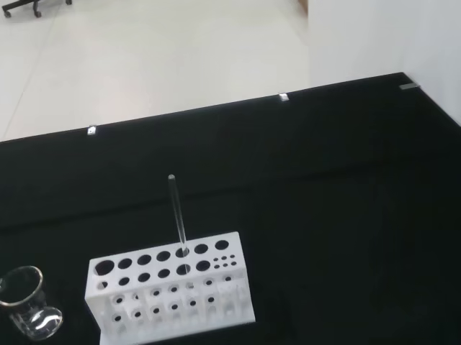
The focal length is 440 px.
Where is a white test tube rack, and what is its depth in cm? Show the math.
Pixel: (171, 293)
Edge pixels: (88, 307), (247, 276)
Size in pixels = √((247 - 88)² + (307 - 276)²) = 162 px
Actual size ≈ 22.8 cm
Depth = focal length × actual size / size in pixels = 440 × 22.8 / 162 = 61.9 cm
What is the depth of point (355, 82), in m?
1.17
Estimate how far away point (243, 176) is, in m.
0.91
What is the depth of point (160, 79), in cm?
279.4
